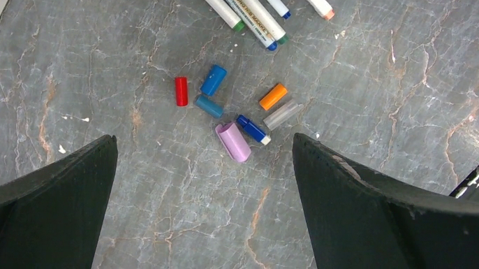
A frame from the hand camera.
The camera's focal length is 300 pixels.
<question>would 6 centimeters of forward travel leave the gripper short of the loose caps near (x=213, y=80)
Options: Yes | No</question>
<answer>Yes</answer>
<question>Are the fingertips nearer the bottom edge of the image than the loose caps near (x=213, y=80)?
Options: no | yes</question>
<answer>yes</answer>
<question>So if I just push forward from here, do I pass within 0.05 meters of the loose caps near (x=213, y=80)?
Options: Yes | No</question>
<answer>No</answer>
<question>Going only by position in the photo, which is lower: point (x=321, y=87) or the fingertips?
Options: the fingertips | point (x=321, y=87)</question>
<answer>the fingertips</answer>
